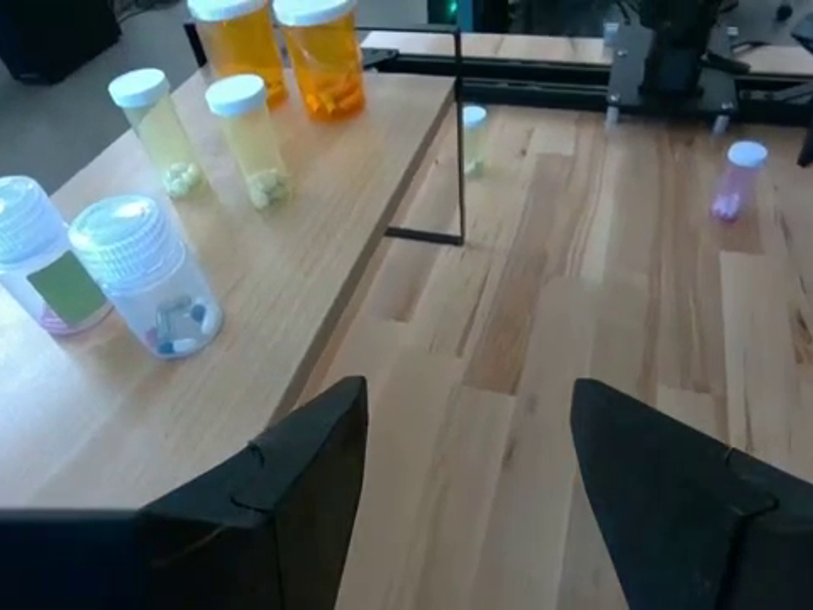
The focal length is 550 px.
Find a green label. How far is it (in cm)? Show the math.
Position in the image: (63, 282)
Edges: (50, 266), (88, 315)
Size in the image = sqrt((88 - 50)^2 + (315 - 266)^2) = 62 px
Actual size ≈ 2.6 cm
Depth = focal length * actual size / size in the image = 550 * 2.6 / 62 = 23.1 cm
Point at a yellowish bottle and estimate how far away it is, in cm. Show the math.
Position in the image: (236, 94)
Edges: (230, 78), (272, 203)
Size in the image = sqrt((272 - 230)^2 + (203 - 78)^2) = 132 px
Actual size ≈ 6.2 cm
Depth = focal length * actual size / size in the image = 550 * 6.2 / 132 = 25.8 cm
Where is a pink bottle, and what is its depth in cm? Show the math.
Position in the image: (749, 153)
Edges: (725, 221), (751, 141)
Size in the image = sqrt((751 - 725)^2 + (221 - 141)^2) = 84 px
Actual size ≈ 6.8 cm
Depth = focal length * actual size / size in the image = 550 * 6.8 / 84 = 44.5 cm
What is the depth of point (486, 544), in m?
0.31
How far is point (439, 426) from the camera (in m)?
0.36
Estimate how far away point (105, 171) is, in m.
0.32
